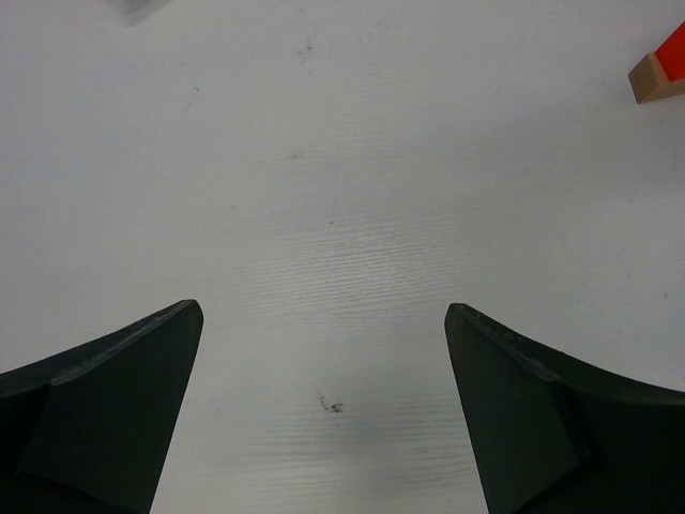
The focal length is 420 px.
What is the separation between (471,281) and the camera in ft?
0.952

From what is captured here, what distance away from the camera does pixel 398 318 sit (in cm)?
29.2

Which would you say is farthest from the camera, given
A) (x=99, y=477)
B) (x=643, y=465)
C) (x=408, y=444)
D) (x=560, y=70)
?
(x=560, y=70)

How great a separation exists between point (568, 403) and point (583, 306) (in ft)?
0.797

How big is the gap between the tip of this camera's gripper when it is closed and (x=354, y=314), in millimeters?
148

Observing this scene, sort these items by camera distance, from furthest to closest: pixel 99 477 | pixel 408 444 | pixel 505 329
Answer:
pixel 408 444 > pixel 505 329 > pixel 99 477

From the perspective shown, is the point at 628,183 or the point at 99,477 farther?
the point at 628,183

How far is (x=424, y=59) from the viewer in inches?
12.51

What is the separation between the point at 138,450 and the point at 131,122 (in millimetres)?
307

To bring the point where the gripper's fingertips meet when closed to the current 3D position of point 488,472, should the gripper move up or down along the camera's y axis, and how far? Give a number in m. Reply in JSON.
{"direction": "down", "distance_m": 0.038}

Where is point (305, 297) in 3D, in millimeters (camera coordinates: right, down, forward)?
(-23, 24, 301)

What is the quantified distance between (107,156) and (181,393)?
275 millimetres

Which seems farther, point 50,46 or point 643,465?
point 50,46

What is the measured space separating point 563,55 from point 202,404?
0.367m

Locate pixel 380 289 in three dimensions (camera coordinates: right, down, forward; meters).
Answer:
(0.030, 0.018, 0.296)

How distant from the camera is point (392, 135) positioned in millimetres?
312

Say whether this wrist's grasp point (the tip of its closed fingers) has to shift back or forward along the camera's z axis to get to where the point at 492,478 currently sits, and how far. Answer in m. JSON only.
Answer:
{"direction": "back", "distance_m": 0.043}

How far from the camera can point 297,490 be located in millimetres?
283

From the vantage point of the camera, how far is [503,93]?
30.7cm

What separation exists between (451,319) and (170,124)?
0.940 ft

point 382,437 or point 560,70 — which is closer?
point 382,437

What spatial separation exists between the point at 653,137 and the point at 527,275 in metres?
0.133

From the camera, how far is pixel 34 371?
84 millimetres

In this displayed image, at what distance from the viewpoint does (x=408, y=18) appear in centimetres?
32.4

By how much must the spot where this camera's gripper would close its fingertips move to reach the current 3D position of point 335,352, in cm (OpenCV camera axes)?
(0.4, 4.5, 14.4)

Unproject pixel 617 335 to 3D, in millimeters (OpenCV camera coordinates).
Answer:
(185, 48, 274)

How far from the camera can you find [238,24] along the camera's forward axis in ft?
1.116
